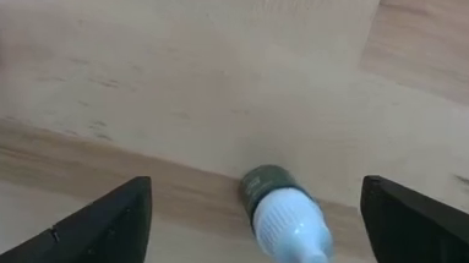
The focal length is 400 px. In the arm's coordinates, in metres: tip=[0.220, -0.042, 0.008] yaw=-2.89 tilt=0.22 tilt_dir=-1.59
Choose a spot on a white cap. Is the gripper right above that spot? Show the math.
White cap: at (292, 230)
Going straight down, the gripper lands at: (266, 200)
Gap right in the image ≈ 0.004 m
Gap up in the image ≈ -0.002 m
Image right, in the arm's axes = (cos(yaw), sin(yaw)) = (cos(-2.89), sin(-2.89)) = (-0.969, -0.249)
Image up, in the arm's axes = (-sin(yaw), cos(yaw)) = (0.249, -0.969)
Move = gap right × image right + gap up × image up = 0.004 × (-0.969, -0.249) + (-0.002) × (0.249, -0.969) = (-0.004, 0.001) m
New position = tip + move = (0.220, -0.042) + (-0.004, 0.001) = (0.216, -0.041) m
Distance to move = √((-0.004)² + 0.001²) = 0.004 m
Lined up (within 0.02 m)? 0.004 < 0.02, so yes
